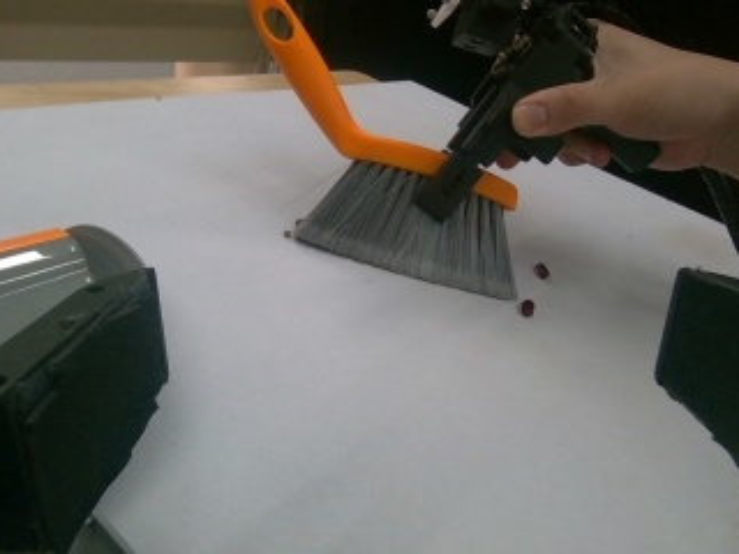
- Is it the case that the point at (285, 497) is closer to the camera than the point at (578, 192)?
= Yes.
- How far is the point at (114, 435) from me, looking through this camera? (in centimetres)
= 7.4
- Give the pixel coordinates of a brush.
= (412, 218)
